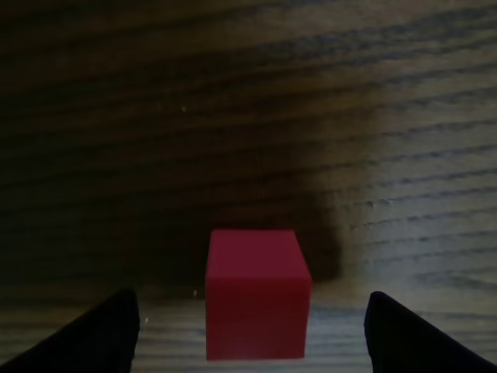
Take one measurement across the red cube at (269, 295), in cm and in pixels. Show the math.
Real span ≈ 2.4 cm
Edge pixels: (205, 295), (311, 295)
Span in the image = 311 - 205 = 106 px
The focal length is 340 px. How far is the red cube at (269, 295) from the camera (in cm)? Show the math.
Depth = focal length * real span / span in the image = 340 * 2.4 / 106 = 7.7 cm
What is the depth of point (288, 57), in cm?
9.1
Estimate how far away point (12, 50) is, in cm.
8.8
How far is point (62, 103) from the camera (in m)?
0.09
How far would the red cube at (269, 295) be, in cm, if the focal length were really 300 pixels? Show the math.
Depth = focal length * real span / span in the image = 300 * 2.4 / 106 = 6.8 cm
